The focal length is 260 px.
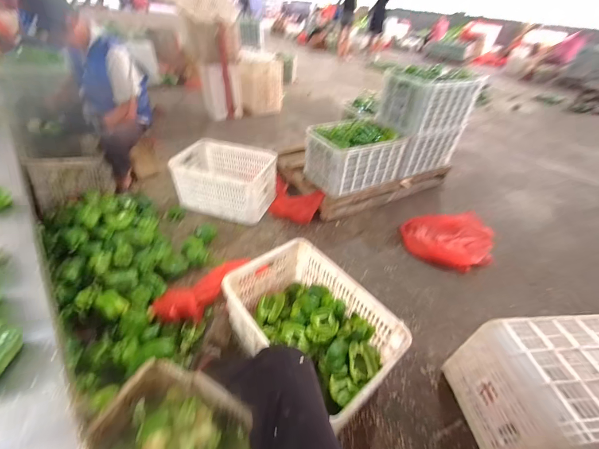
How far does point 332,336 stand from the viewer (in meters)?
0.80

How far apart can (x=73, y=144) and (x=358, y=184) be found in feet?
5.23

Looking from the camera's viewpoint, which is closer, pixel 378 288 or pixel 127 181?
pixel 378 288

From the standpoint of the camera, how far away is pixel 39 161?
1.21 metres

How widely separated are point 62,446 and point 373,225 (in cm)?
146.4

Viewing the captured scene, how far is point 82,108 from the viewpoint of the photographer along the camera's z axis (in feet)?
4.50

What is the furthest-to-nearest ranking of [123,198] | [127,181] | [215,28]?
1. [215,28]
2. [127,181]
3. [123,198]

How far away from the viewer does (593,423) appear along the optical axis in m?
0.59

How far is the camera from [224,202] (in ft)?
4.62

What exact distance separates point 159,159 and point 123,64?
563 millimetres

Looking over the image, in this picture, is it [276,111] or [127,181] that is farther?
[276,111]

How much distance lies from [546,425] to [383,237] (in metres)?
1.01

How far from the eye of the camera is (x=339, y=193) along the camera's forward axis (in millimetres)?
1428

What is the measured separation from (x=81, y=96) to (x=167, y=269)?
1049 mm

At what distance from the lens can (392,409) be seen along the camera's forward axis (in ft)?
2.74

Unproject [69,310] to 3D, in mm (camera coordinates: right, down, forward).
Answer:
(-800, 300, 919)

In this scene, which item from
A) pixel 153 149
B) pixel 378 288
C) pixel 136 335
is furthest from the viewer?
pixel 153 149

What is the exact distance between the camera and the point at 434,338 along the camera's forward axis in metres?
1.03

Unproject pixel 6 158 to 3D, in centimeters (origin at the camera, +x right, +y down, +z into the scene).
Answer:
(-116.5, -26.2, 104.9)

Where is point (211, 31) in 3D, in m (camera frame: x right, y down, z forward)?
(-0.684, -1.496, 2.040)

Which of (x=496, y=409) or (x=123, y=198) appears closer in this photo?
(x=496, y=409)

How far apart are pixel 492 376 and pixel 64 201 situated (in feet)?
5.89

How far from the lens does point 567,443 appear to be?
582mm
